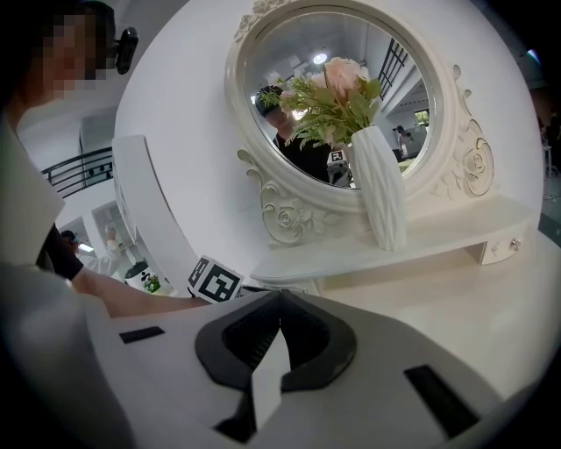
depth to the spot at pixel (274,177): 31.8 centimeters
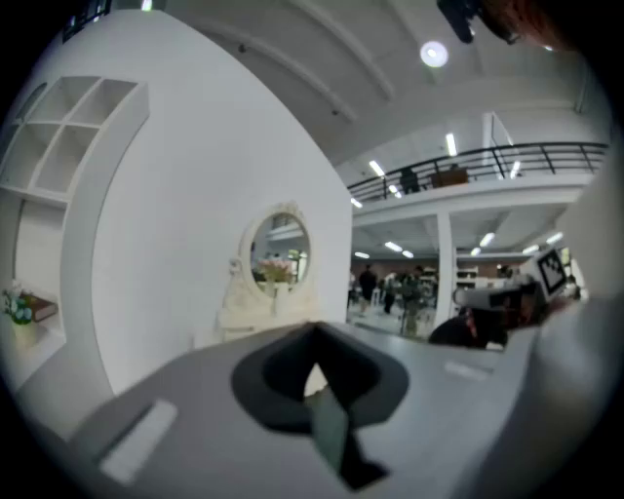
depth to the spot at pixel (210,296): 66.5 centimeters
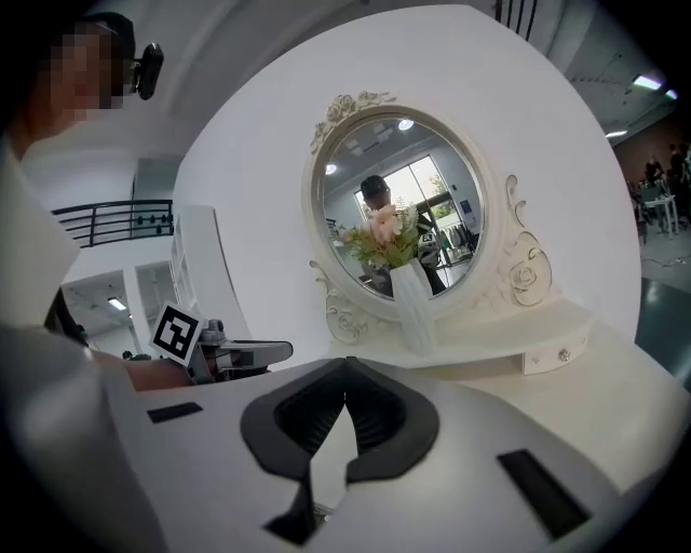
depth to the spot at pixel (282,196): 59.4 centimeters
